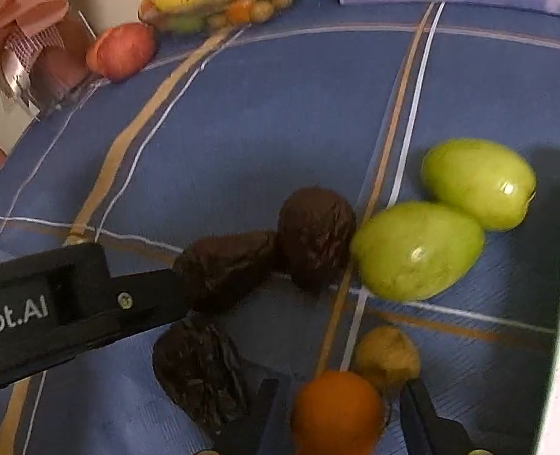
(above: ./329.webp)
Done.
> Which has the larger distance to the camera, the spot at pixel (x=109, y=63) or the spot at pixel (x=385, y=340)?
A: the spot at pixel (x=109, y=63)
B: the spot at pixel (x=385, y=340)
A: the spot at pixel (x=109, y=63)
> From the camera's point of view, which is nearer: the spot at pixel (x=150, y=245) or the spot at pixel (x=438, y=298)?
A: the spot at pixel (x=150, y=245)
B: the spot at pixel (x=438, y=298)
B: the spot at pixel (x=438, y=298)
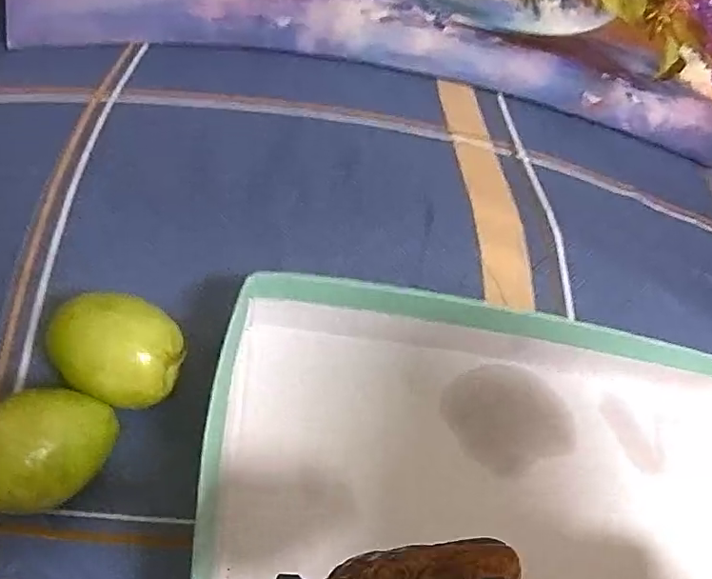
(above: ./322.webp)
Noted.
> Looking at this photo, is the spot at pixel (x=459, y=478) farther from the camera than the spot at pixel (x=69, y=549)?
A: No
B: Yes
B: Yes
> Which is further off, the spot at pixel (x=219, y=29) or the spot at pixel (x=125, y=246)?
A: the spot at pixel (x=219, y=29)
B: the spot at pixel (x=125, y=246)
A: the spot at pixel (x=219, y=29)
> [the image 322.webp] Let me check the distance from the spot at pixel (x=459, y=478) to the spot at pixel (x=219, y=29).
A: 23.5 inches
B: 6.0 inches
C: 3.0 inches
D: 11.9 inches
D: 11.9 inches
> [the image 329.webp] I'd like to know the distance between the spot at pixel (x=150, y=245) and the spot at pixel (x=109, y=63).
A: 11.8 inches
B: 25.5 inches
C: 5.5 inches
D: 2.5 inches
A: 11.8 inches
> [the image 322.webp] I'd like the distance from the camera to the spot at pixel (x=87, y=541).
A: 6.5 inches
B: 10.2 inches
A: 6.5 inches
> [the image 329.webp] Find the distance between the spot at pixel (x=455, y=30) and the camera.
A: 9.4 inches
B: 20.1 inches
A: 9.4 inches
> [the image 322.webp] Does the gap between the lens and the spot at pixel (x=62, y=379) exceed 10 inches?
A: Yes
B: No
B: No
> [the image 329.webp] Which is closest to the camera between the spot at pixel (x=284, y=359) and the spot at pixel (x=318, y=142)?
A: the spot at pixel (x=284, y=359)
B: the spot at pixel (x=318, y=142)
A: the spot at pixel (x=284, y=359)
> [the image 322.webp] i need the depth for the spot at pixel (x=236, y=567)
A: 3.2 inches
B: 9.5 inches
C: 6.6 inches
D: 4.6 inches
C: 6.6 inches
